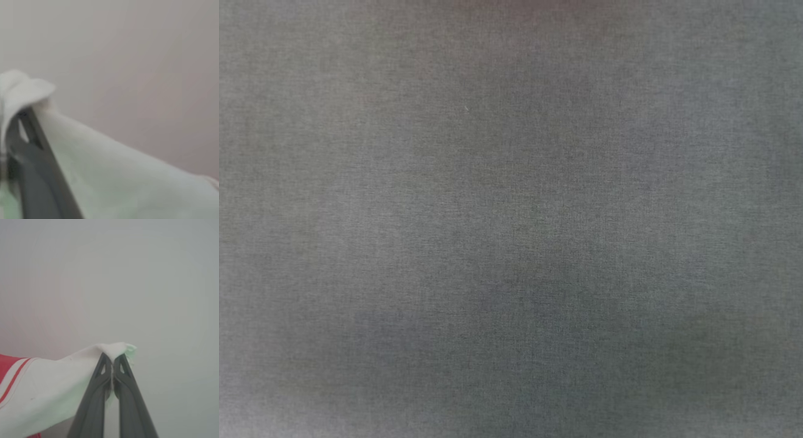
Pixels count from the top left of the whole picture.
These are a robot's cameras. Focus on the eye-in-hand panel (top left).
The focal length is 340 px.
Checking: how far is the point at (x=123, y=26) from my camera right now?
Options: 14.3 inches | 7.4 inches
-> 14.3 inches
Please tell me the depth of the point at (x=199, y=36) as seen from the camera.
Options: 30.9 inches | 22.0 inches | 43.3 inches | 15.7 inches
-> 15.7 inches
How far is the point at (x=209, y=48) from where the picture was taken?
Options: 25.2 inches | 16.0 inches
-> 16.0 inches
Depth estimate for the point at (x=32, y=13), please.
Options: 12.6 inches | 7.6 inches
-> 12.6 inches
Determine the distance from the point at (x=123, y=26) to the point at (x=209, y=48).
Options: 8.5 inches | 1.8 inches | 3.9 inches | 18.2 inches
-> 3.9 inches
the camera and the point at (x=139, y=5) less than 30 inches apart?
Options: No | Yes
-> Yes
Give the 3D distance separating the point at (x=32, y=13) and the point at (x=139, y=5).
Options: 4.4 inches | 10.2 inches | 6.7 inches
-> 4.4 inches
